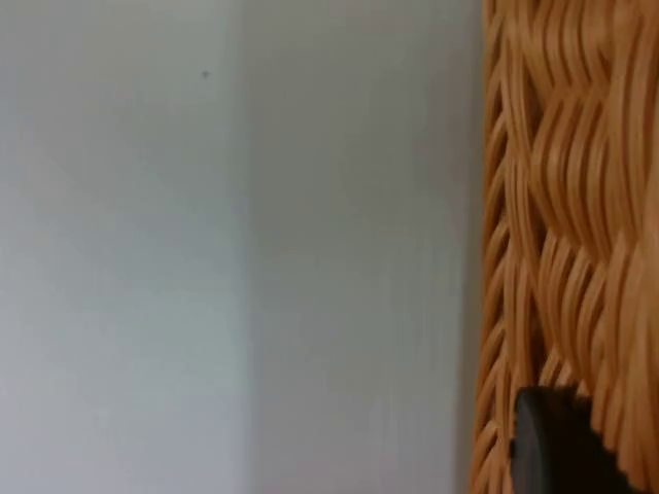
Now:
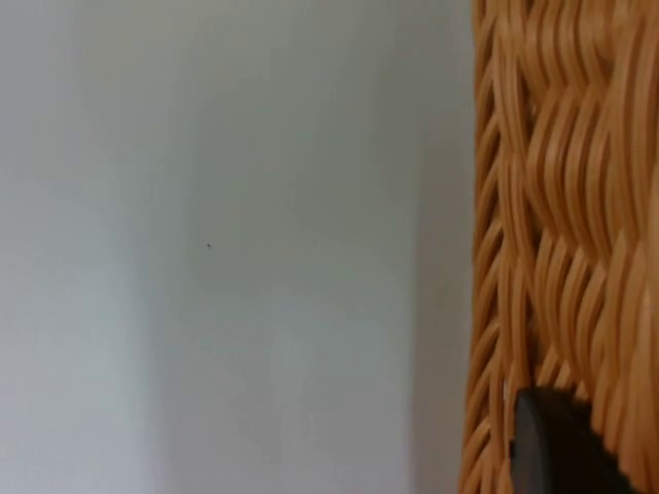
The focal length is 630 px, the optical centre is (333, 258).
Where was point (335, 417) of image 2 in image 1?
[397, 304]
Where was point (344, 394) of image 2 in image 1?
[408, 276]
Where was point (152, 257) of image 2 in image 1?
[135, 101]
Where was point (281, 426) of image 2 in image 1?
[328, 315]
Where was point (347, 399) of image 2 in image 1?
[412, 282]
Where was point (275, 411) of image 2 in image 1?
[318, 296]
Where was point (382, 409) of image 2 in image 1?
[460, 294]
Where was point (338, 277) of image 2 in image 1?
[390, 122]
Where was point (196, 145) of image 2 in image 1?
out of view
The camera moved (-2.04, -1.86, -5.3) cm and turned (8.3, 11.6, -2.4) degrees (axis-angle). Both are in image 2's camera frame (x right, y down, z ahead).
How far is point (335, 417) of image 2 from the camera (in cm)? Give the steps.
Match in image 1: (397, 304)
Lens distortion: small
With the camera's turn undone = (397, 304) rotated by (-8.3, -11.6, 2.4) degrees = (265, 398)
Parallax in x = 265 - 335 = -70 px
Pixels from centre = 265 - 333 = -68 px
Depth = (focal length * move right - pixels from centre * move ahead) / parallax = (630 * (-2.04) - (-68) * (-5.3)) / (-70) = (-1285.2 - 360.4) / (-70) = -1645.6 / (-70) = 23.5 cm
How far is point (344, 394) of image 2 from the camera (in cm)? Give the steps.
Match in image 1: (408, 276)
Lens distortion: small
With the camera's turn undone = (408, 276) rotated by (-8.3, -11.6, 2.4) degrees = (277, 369)
Parallax in x = 277 - 344 = -67 px
Pixels from centre = 277 - 333 = -56 px
Depth = (focal length * move right - pixels from centre * move ahead) / parallax = (630 * (-2.04) - (-56) * (-5.3)) / (-67) = (-1285.2 - 296.8) / (-67) = -1582 / (-67) = 23.6 cm
